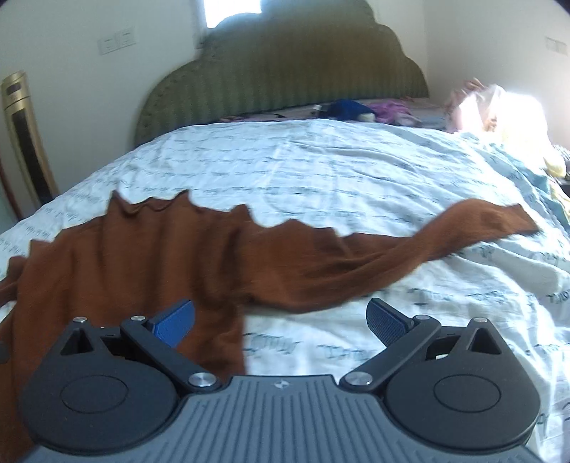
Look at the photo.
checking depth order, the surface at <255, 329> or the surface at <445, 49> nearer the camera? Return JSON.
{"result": "surface at <255, 329>"}

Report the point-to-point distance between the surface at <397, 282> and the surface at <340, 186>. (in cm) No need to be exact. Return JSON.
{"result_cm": 22}

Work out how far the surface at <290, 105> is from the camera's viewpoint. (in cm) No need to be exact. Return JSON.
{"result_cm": 133}

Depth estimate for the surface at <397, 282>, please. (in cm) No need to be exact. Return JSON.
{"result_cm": 23}

